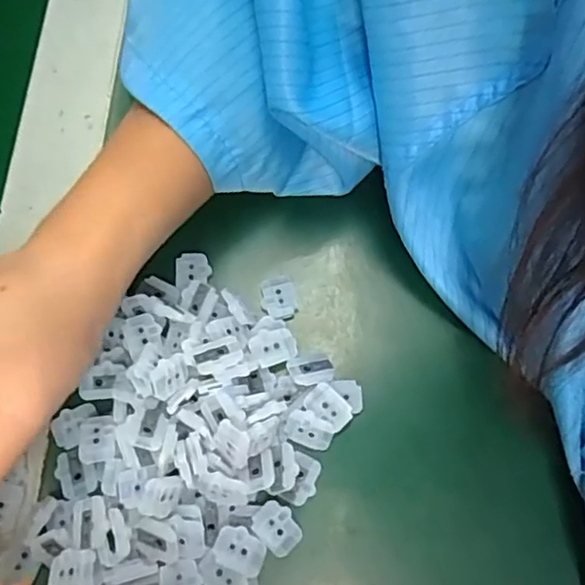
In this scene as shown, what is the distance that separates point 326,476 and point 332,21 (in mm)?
207

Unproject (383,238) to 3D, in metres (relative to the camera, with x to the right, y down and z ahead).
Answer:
(0.047, -0.028, 0.310)

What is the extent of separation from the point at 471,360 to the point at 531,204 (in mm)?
116

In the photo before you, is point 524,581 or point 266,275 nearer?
point 524,581

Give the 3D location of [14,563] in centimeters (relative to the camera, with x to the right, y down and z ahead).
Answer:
(-12.1, 11.8, 25.7)

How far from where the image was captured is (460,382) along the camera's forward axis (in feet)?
0.942

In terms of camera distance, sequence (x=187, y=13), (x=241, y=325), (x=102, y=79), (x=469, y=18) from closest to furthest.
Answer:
1. (x=469, y=18)
2. (x=187, y=13)
3. (x=241, y=325)
4. (x=102, y=79)

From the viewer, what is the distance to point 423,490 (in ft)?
0.899

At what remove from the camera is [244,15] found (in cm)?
25.6

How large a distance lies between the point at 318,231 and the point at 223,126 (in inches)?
3.24

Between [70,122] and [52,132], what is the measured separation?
0.012 m

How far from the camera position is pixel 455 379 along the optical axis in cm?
28.7

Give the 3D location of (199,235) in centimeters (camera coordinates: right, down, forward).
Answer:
(-4.8, -2.9, 30.7)

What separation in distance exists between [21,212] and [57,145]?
4.3 centimetres

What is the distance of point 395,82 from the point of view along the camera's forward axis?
0.242 metres

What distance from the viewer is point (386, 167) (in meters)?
0.265

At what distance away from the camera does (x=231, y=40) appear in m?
0.255

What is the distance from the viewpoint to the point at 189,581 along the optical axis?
24.7cm

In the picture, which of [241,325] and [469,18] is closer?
[469,18]

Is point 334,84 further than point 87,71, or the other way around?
point 87,71

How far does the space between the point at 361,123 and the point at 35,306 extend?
15.4 cm

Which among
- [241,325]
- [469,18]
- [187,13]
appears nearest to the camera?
[469,18]

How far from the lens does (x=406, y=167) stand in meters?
0.258
